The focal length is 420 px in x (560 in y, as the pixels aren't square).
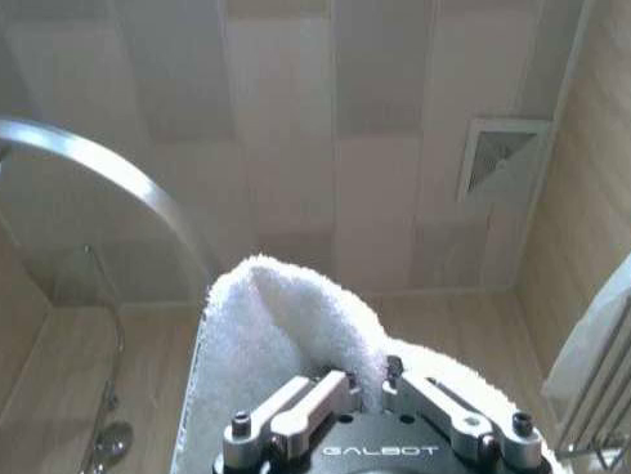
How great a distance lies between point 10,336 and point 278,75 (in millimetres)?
1211

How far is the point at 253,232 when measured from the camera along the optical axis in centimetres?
155.5

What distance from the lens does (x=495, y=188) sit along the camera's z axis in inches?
56.93

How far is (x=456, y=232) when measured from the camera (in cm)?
155.4

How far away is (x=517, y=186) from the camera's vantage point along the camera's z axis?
144.1 cm

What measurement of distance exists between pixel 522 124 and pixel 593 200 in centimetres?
28.9

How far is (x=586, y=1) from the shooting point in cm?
111.2

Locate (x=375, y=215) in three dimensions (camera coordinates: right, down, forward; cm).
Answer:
(22.0, -5.8, 151.5)

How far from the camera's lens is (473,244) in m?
1.585

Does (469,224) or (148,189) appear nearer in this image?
(148,189)

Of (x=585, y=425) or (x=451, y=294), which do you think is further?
(x=451, y=294)

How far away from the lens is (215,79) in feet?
4.120

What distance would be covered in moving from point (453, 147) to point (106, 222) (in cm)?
122.2

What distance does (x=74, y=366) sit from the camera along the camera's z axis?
64.26 inches

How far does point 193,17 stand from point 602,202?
118.9 centimetres

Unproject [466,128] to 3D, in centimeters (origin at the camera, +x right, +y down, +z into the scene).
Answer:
(49.2, -26.5, 132.7)

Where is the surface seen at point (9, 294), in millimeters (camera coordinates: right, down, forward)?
(-1091, 154, 1576)

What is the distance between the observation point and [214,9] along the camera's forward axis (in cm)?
115.6

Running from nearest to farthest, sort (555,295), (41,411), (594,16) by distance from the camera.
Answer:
(594,16) < (555,295) < (41,411)

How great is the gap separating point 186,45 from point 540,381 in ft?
4.800

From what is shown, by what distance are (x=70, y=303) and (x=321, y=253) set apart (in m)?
0.833

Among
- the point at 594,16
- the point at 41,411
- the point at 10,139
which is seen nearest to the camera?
the point at 10,139
